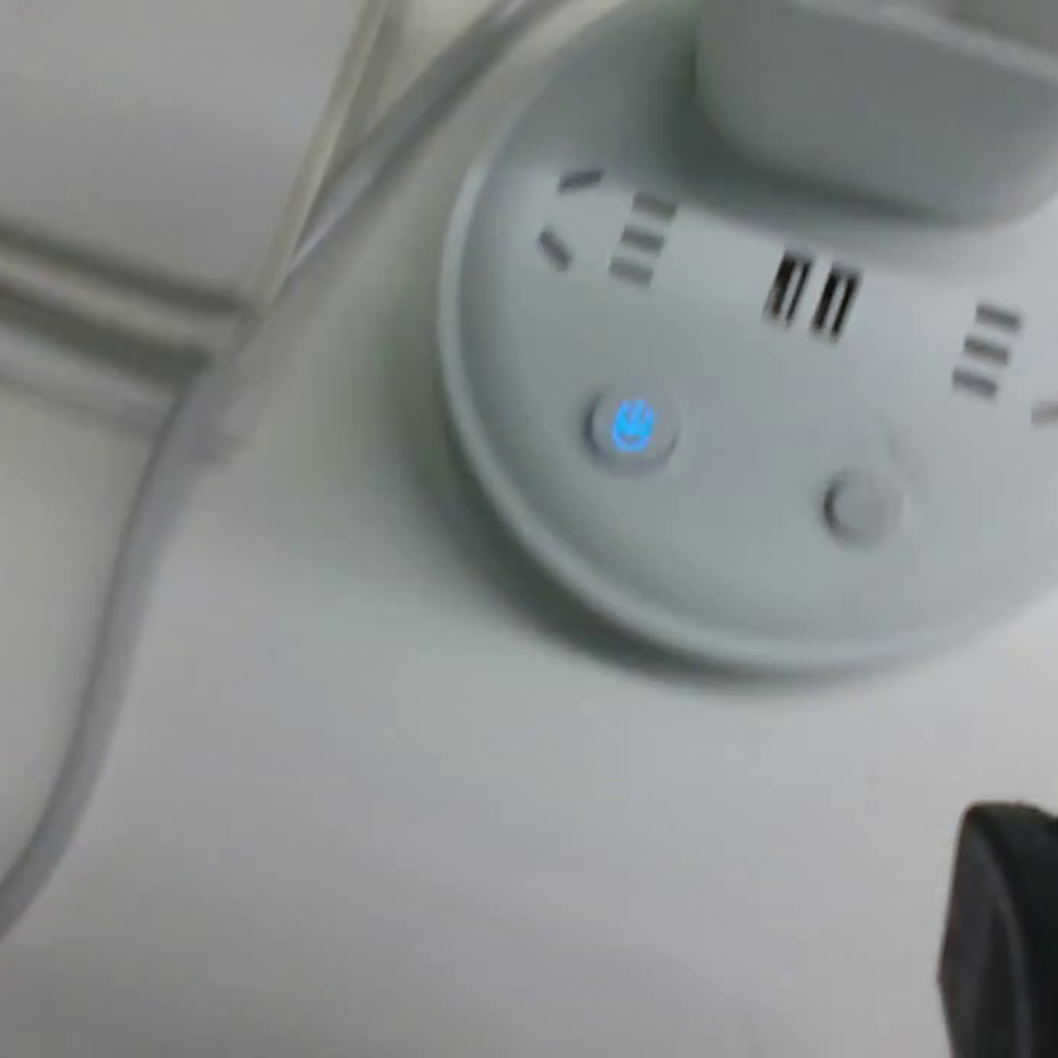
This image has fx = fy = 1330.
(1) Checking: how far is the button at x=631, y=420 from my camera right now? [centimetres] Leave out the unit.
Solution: 24.4
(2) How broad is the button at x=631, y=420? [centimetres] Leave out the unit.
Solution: 1.6
